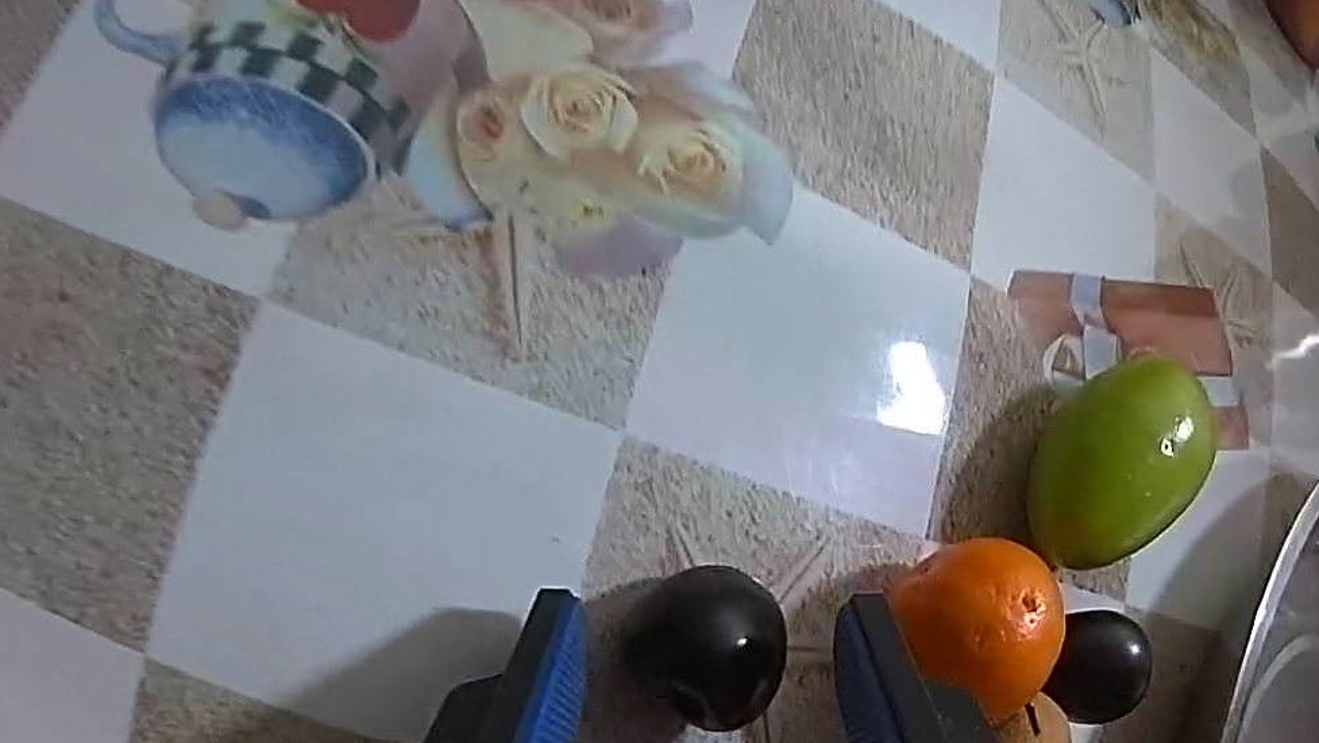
In a mirror-image copy of this photo, is the black plum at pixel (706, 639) to the right or left of the orange at pixel (976, 609)? right
From the camera's view, which side of the orange at pixel (976, 609) faces away from the black plum, right or left, so a sideways reach there won't hit the black plum? right
